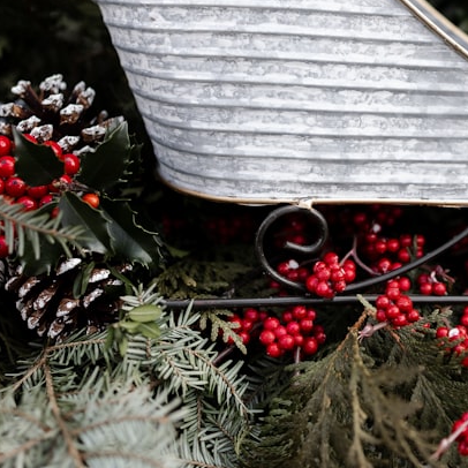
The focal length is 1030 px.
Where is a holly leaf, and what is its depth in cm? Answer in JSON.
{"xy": [111, 228], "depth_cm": 48.1}
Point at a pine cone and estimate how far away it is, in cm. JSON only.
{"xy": [54, 114], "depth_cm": 52.6}
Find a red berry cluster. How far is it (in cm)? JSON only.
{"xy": [16, 188], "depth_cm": 47.9}
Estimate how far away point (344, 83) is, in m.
0.499
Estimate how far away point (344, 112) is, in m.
0.503
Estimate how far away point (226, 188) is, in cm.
50.8
